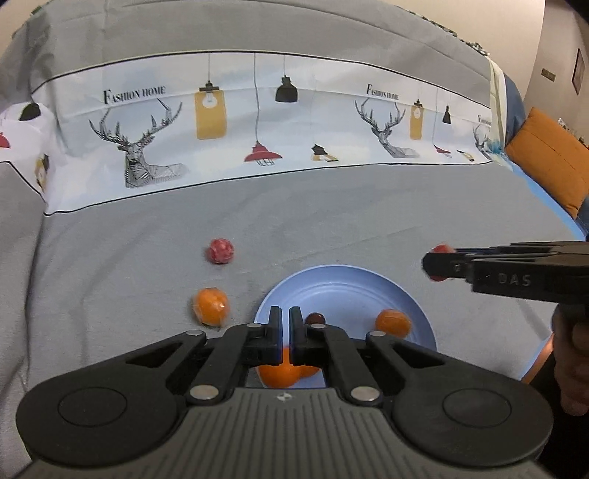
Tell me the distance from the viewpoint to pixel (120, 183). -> I'd say 429 millimeters.
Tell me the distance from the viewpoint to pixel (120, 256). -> I'd say 317 millimeters.
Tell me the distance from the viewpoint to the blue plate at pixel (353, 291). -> I'd say 330 millimeters.
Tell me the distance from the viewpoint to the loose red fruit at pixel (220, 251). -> I'd say 334 millimeters.
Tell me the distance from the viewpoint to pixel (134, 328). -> I'd say 255 millimeters.
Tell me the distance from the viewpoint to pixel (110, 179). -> I'd say 426 millimeters.
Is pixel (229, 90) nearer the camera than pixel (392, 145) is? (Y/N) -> Y
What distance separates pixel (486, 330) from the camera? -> The depth is 312 millimeters.
